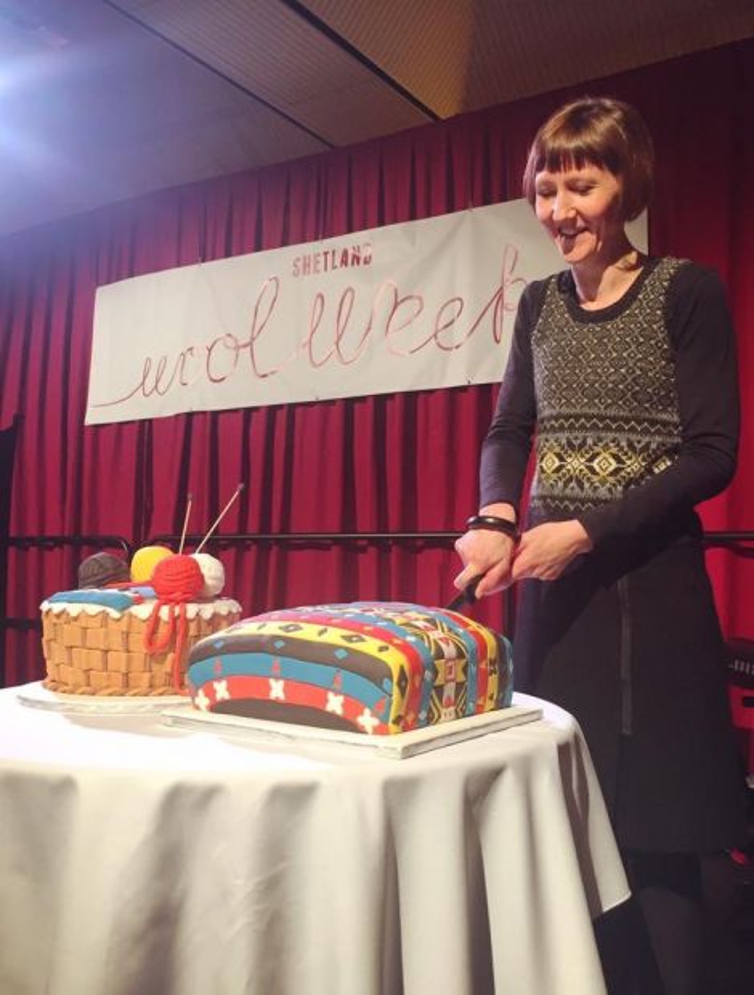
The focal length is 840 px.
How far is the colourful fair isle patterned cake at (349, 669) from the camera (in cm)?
73.1
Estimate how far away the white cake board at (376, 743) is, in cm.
70.3
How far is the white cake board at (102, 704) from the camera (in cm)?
80.5
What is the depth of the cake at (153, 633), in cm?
83.5
